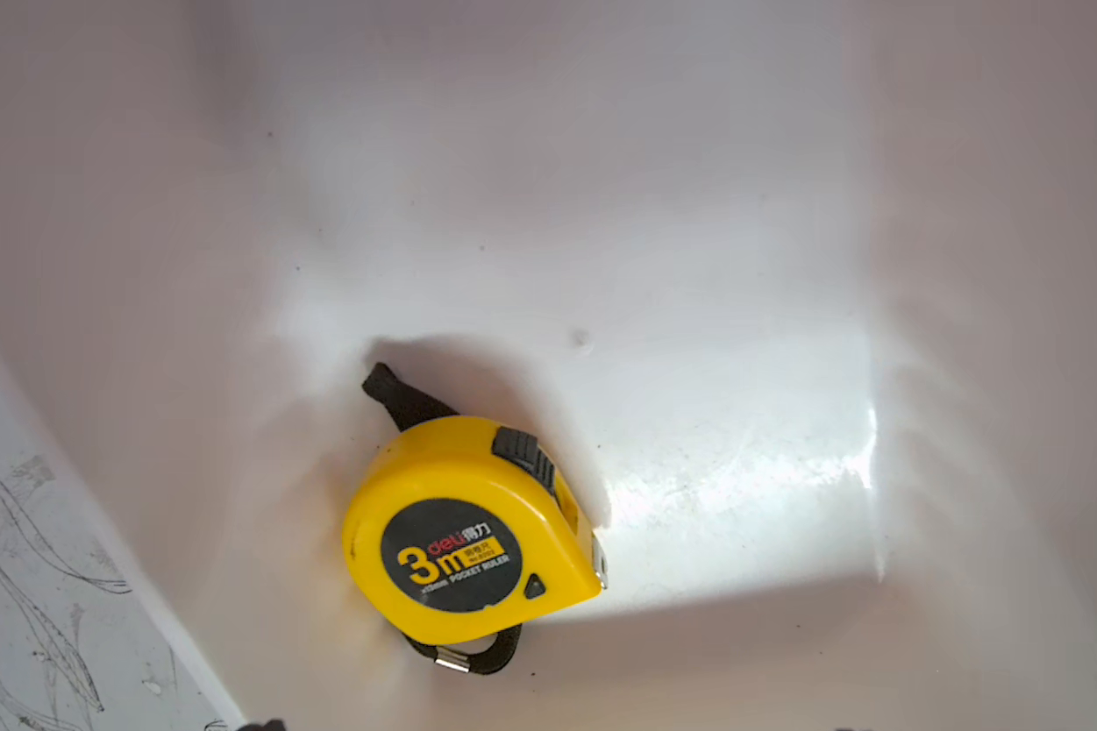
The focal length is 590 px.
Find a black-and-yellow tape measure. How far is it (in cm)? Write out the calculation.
Location: (469, 539)
Edge pixels: (355, 579), (537, 441)
Apparent span = √((537 − 355)² + (579 − 441)²) = 228 px
Physical span ≈ 5.8 cm
Distance = focal length × physical span / apparent span = 590 × 5.8 / 228 = 15.0 cm
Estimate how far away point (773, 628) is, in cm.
17.1
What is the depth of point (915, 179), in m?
0.124
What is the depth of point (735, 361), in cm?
14.4
